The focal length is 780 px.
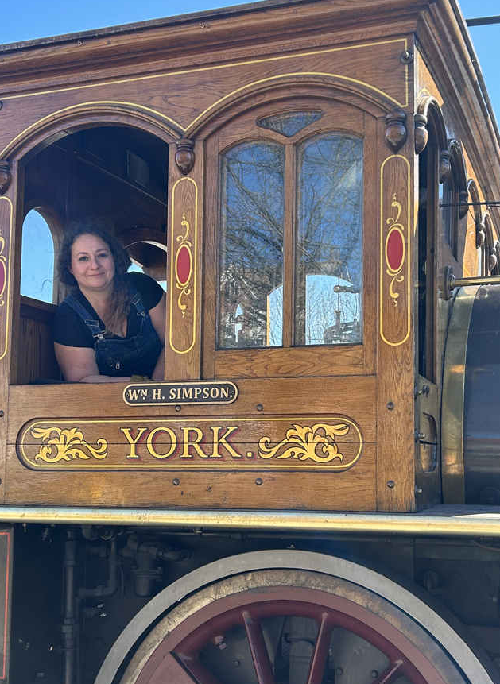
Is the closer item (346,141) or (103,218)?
(346,141)

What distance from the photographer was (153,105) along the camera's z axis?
2.97m

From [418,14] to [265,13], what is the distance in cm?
52

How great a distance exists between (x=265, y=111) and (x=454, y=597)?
1860 mm

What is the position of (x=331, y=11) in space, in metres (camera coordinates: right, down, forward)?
(0.28, -1.13, 2.67)

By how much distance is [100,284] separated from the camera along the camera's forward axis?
136 inches

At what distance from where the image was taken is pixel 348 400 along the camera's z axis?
8.44 feet

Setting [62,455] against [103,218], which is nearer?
[62,455]

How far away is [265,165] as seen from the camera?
2829 mm

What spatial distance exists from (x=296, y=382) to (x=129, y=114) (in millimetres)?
1245

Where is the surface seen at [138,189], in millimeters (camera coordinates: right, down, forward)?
(-627, -860, 4383)

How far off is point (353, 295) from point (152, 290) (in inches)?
49.2

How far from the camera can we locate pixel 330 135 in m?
2.76

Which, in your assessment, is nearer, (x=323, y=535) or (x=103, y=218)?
(x=323, y=535)

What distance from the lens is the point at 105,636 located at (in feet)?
10.2

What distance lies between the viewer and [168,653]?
2.72 metres

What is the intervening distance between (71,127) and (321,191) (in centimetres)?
107

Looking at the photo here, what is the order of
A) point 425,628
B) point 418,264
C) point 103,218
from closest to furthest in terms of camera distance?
point 425,628
point 418,264
point 103,218

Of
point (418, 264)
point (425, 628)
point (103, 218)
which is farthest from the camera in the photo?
point (103, 218)

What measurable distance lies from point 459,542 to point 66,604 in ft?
4.97

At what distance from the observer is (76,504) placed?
2.83 meters

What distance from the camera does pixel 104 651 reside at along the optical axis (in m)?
3.11

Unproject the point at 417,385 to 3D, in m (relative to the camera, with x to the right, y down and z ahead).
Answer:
(0.55, 0.14, 2.56)
